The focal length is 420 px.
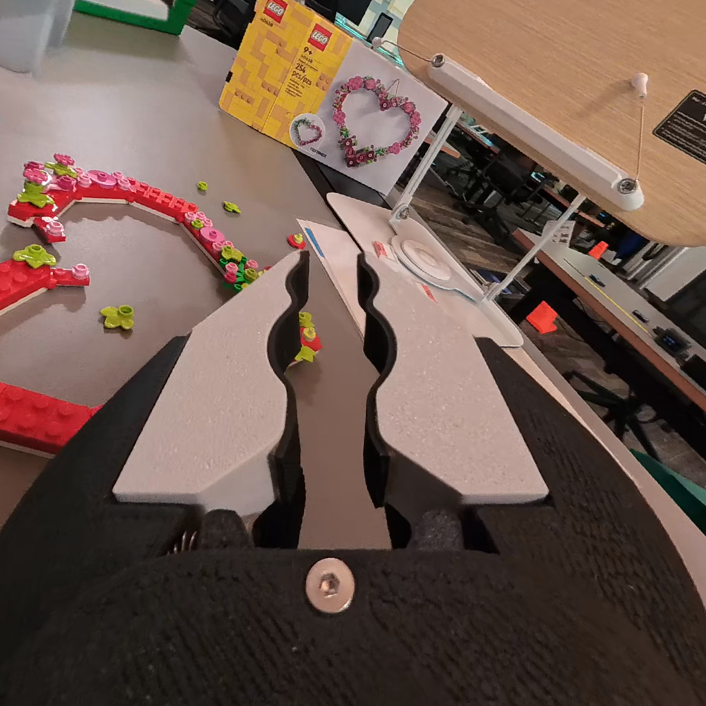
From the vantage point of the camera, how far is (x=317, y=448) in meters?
0.212

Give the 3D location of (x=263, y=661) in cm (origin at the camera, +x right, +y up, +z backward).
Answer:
(-1.0, -3.2, -4.9)

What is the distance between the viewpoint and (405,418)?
7.9 centimetres

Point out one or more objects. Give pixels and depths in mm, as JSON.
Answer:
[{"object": "wooden book stand", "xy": [621, 19], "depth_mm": 311}]

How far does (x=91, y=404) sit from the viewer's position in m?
0.164

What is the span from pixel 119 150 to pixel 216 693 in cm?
34.6

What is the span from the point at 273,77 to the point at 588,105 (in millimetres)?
324

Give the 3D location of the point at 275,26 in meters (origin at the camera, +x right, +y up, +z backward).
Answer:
(-0.084, 0.354, -0.405)

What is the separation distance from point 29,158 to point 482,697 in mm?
319

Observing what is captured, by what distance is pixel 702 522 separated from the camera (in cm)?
170.8

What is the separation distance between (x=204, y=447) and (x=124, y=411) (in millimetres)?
18

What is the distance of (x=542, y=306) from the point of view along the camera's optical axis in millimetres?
2985

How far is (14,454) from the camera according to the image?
0.460 ft

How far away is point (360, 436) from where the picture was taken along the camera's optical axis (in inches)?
9.19

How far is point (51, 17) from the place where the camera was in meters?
0.152
